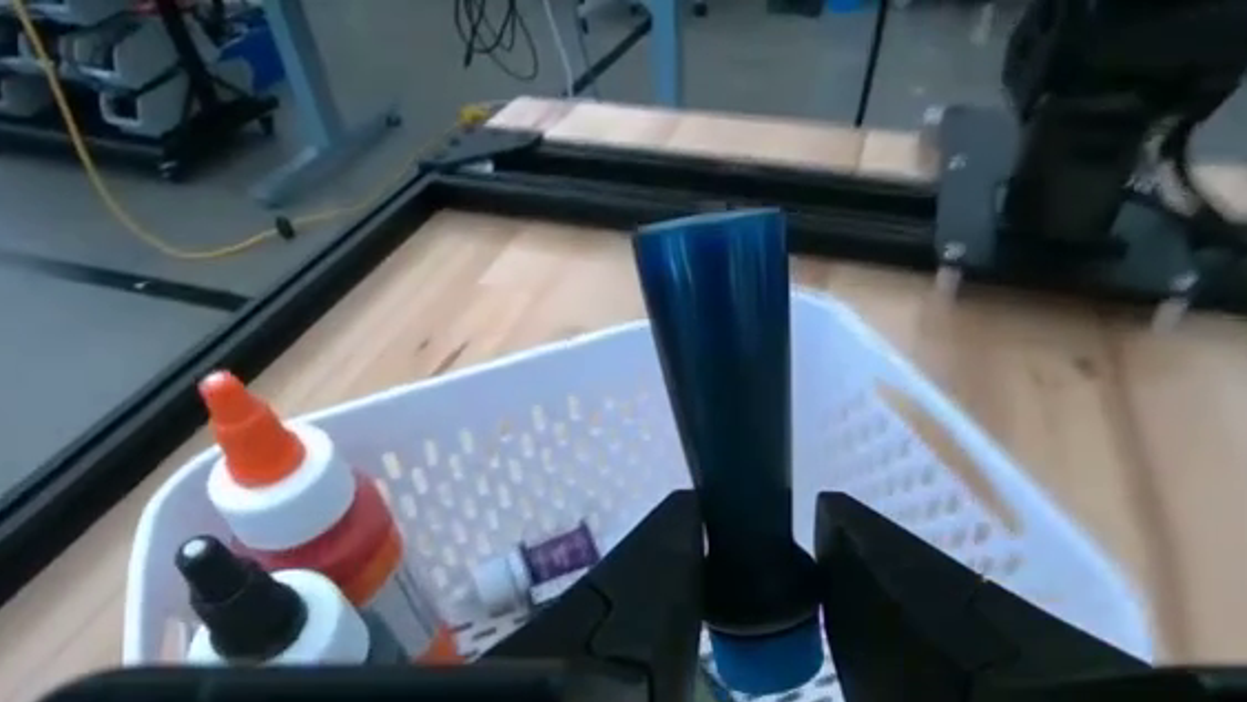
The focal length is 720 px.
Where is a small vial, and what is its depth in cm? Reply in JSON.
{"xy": [532, 570], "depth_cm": 23.3}
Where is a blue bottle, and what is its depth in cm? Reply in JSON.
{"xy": [725, 399], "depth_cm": 9.0}
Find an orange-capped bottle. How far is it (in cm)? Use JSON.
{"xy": [293, 499], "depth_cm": 15.2}
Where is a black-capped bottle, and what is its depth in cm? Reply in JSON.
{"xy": [262, 621], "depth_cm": 11.7}
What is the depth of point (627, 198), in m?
0.426
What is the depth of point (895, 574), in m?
0.076
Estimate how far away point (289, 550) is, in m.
0.156
